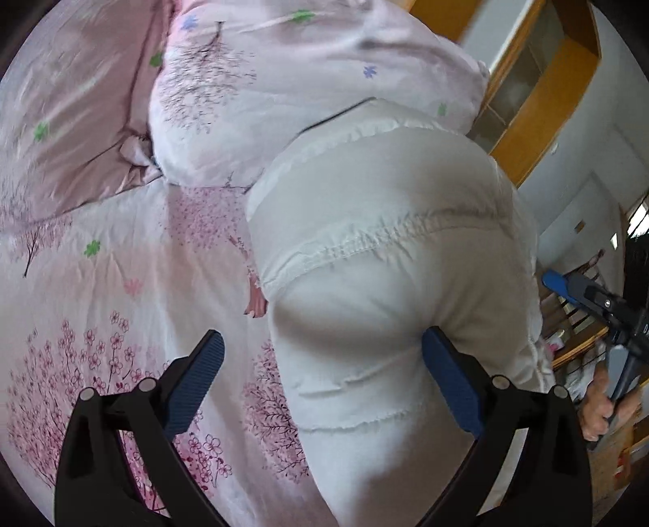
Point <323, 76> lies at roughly 9.1 in from the camera.
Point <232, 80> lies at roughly 8.2 in from the camera.
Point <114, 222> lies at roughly 8.5 in from the camera.
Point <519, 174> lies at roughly 45.5 in from the camera.
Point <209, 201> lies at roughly 11.3 in from the camera.
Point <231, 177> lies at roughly 11.7 in from the camera.
